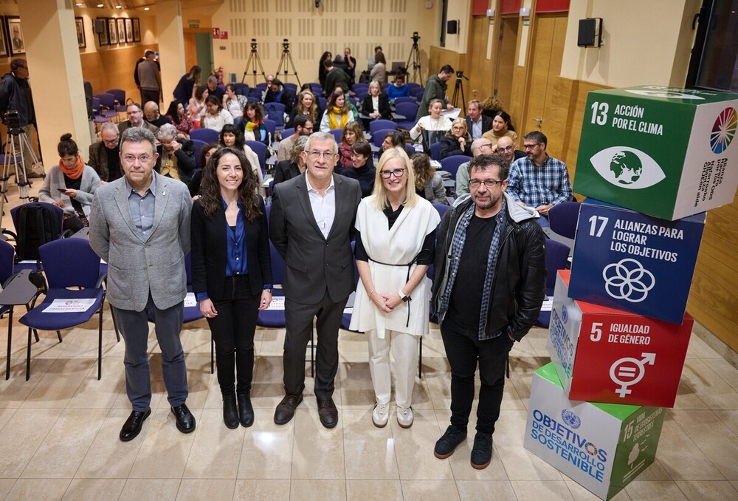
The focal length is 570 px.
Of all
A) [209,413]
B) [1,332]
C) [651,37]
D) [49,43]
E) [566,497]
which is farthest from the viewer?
[49,43]

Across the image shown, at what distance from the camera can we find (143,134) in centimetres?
316

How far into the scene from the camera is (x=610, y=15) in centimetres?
652

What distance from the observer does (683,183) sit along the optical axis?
8.59 feet

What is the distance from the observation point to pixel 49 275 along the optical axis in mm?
4348

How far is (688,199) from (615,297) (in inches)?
24.5

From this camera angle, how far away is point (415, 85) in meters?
14.8

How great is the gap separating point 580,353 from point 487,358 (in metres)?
0.50

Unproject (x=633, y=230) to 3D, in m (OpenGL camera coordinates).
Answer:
(1.35, 0.10, -2.88)

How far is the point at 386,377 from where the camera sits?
144 inches

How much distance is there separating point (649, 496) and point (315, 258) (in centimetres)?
234

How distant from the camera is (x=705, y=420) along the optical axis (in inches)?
153

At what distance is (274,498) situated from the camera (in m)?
3.13

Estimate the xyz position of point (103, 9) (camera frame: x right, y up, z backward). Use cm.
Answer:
(-746, 677, -1591)

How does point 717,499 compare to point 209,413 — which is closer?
point 717,499

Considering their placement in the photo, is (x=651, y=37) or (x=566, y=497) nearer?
(x=566, y=497)

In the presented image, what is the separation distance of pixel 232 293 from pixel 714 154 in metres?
2.64

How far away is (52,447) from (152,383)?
2.60 ft

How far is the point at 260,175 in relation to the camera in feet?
19.7

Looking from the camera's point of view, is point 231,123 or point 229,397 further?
point 231,123

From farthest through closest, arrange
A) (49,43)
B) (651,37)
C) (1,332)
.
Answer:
(49,43), (651,37), (1,332)

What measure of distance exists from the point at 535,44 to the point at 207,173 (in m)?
7.46

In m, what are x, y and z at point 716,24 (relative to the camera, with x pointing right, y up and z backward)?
(3.03, 1.97, -4.93)
